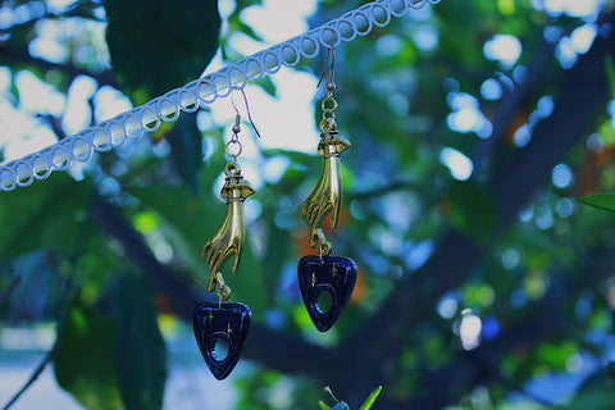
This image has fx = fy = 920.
Tell me how far into the scene the gold hand charm at 228,229 sits, measured from the camera. Report lengths in centimetres.

about 24 cm

Please report the distance between the lens and the blue planchette pendant at 222,335. Report lengths in centimetres.

about 24 cm

Taking depth into account, what's the distance between the blue planchette pendant at 222,335 and the gold hand charm at 228,229? Report lengths in centimetres.

about 3 cm

is the camera less than 50 cm away from the dangle earring at 315,215
True or false?

true

Estimate the distance between the camera and point 276,55. Report lengths in centimetres.

about 23 cm

does point 233,246 sit further than 18 cm away from the lens
True or false?

true

What distance is point 328,273 from the camera at? Report lengths in centimetres.

about 24 cm

How far does the camera sit from point 349,27? Report lengths in centimetres.

about 23 cm

